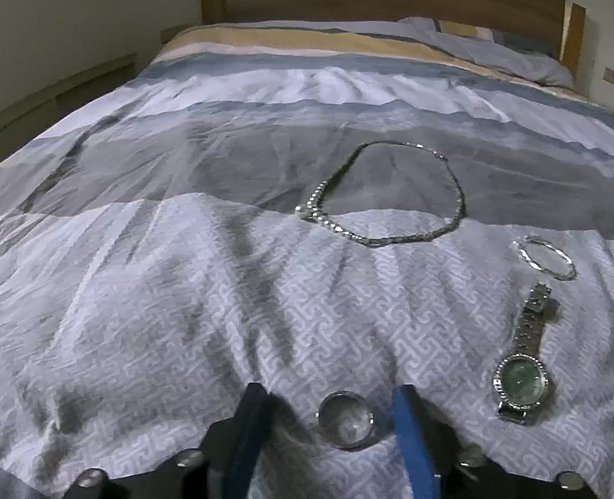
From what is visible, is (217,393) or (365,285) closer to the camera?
(217,393)

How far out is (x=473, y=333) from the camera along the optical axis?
0.123 metres

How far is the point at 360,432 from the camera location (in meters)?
0.095

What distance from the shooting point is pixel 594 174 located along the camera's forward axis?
27.5 cm

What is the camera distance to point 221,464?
69 millimetres

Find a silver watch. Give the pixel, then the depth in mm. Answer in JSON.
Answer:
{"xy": [522, 377], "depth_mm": 104}

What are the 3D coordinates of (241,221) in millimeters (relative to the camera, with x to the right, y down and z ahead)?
(-36, -16, 188)

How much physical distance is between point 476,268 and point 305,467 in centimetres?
12.0

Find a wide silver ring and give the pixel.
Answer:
(346, 441)

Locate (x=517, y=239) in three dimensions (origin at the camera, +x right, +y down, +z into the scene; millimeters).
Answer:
(120, -10, 173)

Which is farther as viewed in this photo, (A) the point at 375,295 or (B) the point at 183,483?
(A) the point at 375,295

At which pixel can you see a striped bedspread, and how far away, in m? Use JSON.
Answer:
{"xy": [156, 315], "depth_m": 0.135}

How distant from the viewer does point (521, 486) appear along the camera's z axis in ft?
0.177

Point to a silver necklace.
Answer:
(379, 192)

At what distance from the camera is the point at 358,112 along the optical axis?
1.192 feet

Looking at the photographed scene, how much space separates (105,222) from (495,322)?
0.227 metres

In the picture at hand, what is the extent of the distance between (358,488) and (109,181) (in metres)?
0.278

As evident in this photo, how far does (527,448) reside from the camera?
0.272 ft

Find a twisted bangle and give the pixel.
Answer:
(544, 258)

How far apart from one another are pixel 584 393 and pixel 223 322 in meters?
0.149

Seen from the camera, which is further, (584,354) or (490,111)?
(490,111)

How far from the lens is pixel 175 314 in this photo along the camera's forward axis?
0.444ft
